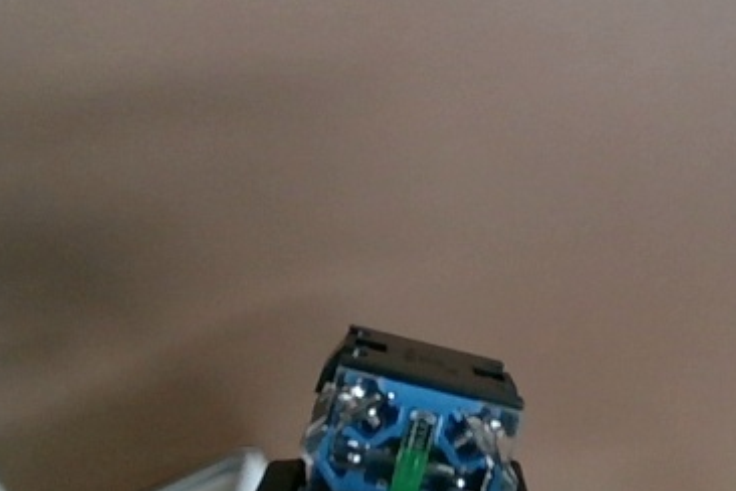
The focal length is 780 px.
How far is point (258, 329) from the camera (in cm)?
54.7
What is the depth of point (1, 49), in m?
0.482
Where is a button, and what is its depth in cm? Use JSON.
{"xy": [407, 457], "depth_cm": 12.5}
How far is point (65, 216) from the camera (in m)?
0.515
